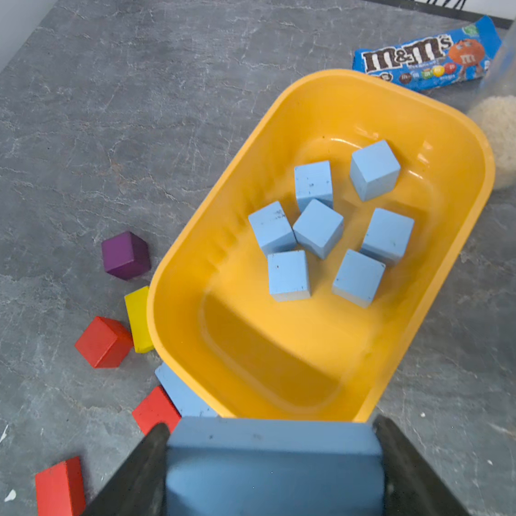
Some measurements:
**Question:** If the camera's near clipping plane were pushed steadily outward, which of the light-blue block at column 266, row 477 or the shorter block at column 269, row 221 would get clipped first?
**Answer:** The light-blue block

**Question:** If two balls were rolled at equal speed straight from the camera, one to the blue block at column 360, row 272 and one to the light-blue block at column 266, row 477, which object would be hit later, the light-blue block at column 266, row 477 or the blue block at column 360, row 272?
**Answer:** The blue block

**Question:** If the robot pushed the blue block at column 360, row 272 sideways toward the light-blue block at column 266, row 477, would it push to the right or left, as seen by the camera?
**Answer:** Left

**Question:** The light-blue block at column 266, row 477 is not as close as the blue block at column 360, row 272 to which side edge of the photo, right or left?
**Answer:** Right

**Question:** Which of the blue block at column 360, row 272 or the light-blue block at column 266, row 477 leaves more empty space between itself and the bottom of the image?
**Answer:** The blue block

